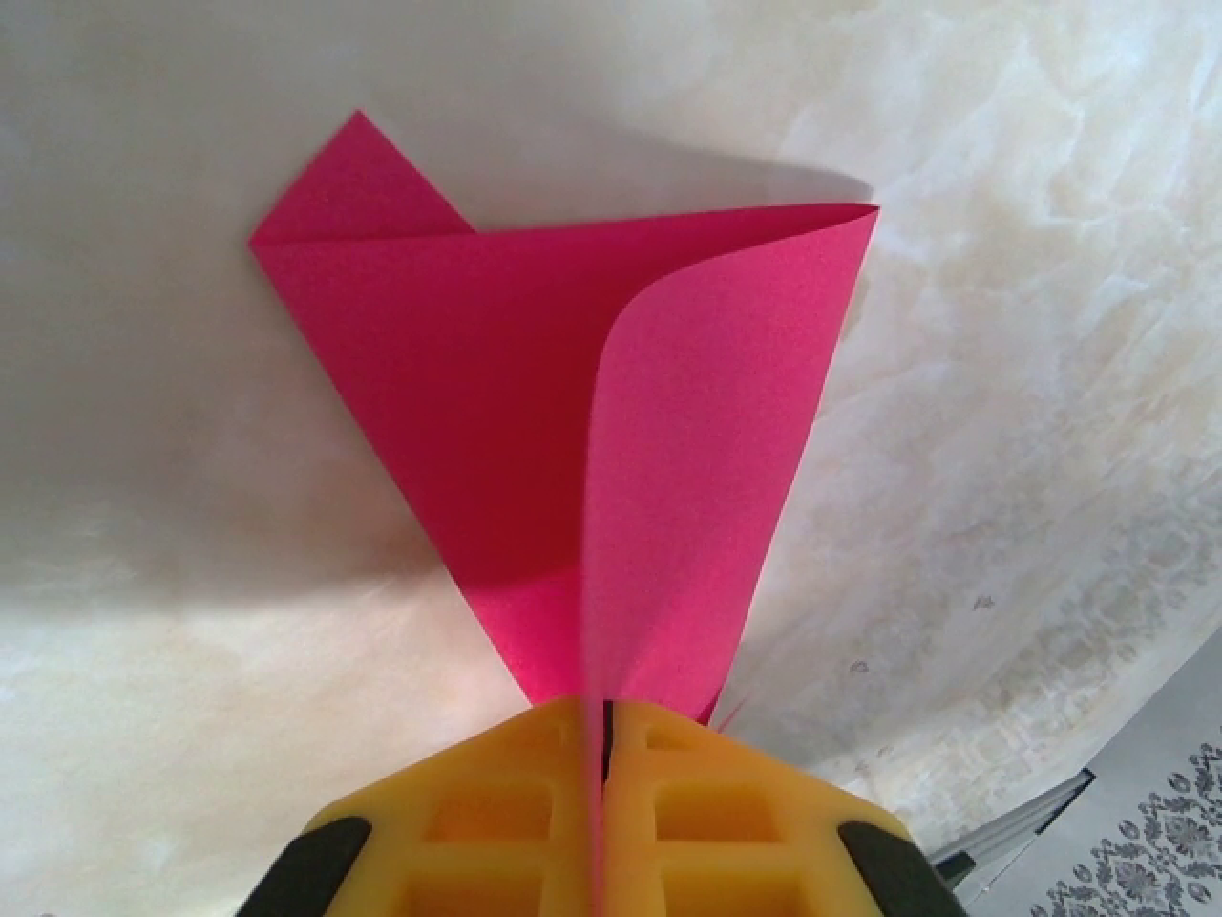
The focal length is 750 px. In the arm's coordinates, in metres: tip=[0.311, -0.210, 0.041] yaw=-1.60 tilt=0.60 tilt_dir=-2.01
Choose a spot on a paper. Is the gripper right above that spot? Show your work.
Paper: at (583, 400)
Going straight down, the gripper lands at: (526, 625)
Gap right in the image ≈ 0.010 m
Gap up in the image ≈ 0.035 m
Image right, in the arm's axes = (cos(yaw), sin(yaw)) = (cos(-1.60), sin(-1.60)) = (-0.029, -1.000)
Image up, in the arm's axes = (-sin(yaw), cos(yaw)) = (1.000, -0.029)
Move = gap right · image right + gap up · image up = 0.010 · (-0.029, -1.000) + 0.035 · (1.000, -0.029) = (0.035, -0.011) m
Goal = tip + move = (0.311, -0.210) + (0.035, -0.011) = (0.346, -0.221) m
Distance to move = √(0.035² + (-0.011)²) = 0.037 m
Lined up (within 0.02 m)? 0.037 ≥ 0.02, so no
